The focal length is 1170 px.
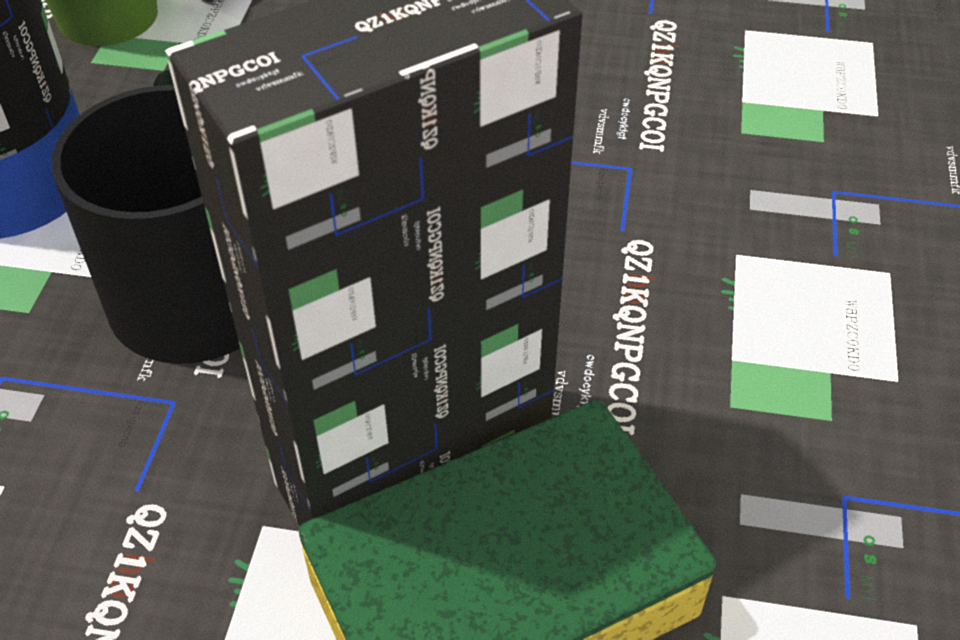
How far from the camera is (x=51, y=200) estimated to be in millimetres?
486

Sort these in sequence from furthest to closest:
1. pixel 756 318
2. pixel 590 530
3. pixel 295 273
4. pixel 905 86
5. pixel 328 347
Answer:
pixel 905 86 → pixel 756 318 → pixel 590 530 → pixel 328 347 → pixel 295 273

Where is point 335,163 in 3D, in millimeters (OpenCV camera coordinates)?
(-33, -36, 266)

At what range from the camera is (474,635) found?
335 millimetres

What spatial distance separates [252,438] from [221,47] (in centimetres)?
18.7

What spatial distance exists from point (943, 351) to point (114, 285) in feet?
1.015

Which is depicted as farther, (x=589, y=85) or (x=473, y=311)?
(x=589, y=85)

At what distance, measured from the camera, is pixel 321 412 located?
32.7 centimetres

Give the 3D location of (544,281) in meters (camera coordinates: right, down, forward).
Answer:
(0.019, -0.011, 0.343)

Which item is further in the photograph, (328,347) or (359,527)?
(359,527)

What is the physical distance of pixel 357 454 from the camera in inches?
13.84

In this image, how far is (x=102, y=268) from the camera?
41.1cm

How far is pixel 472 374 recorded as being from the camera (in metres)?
0.356

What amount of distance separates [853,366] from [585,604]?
0.532 feet

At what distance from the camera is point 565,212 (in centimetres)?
32.6

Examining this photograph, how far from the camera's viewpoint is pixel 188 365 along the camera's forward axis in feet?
1.450

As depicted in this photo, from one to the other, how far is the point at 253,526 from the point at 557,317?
12.9 centimetres
